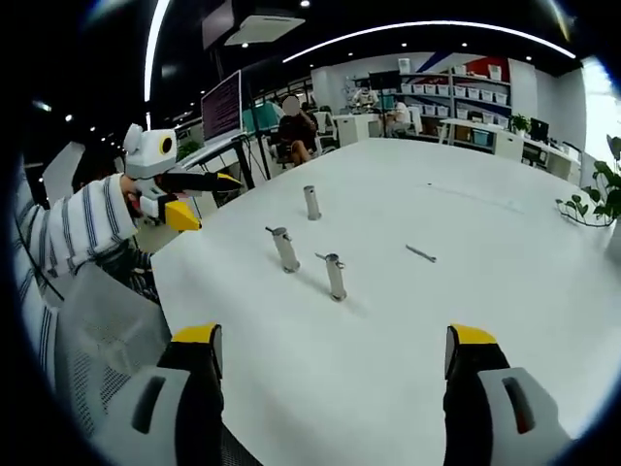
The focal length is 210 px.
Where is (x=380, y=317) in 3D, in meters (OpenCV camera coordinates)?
(0.063, 0.089, 0.207)

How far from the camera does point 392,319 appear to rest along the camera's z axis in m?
0.202

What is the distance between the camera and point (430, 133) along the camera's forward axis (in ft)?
13.774

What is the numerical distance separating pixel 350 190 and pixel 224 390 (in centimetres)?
46.4

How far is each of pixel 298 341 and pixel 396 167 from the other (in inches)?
22.24

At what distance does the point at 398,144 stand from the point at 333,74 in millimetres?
5823

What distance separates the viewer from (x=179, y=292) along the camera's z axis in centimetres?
28.4

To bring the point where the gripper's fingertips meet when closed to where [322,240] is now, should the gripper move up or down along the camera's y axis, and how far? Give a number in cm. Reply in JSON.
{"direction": "up", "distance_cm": 5.6}

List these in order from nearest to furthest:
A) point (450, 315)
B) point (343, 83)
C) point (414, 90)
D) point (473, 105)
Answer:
point (450, 315) → point (473, 105) → point (414, 90) → point (343, 83)

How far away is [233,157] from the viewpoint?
5.889ft

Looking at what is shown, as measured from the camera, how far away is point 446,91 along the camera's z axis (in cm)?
328.9

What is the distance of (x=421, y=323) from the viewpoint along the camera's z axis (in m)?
0.188

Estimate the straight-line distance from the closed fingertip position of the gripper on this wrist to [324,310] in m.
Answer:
0.106

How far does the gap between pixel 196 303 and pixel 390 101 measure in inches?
164.61

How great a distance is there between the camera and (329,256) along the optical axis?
20.6 centimetres

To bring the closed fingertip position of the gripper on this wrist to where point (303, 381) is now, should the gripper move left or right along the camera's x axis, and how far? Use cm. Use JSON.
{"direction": "left", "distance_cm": 2.3}

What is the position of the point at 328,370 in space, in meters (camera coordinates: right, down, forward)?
(0.005, 0.128, 0.168)

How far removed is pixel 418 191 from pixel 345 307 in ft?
1.105

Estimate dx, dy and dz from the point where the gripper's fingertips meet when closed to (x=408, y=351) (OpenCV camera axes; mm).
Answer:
(79, 51, 41)

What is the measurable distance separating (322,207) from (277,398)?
36.5 centimetres

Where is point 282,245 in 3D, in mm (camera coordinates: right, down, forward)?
(-53, 11, 263)

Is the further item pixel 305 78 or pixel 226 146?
pixel 305 78

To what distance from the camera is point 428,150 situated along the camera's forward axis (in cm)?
72.8

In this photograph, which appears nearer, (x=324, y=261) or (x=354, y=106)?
(x=324, y=261)

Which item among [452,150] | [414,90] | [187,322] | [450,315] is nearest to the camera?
[450,315]

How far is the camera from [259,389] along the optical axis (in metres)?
0.155

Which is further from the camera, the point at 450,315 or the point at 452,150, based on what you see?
the point at 452,150
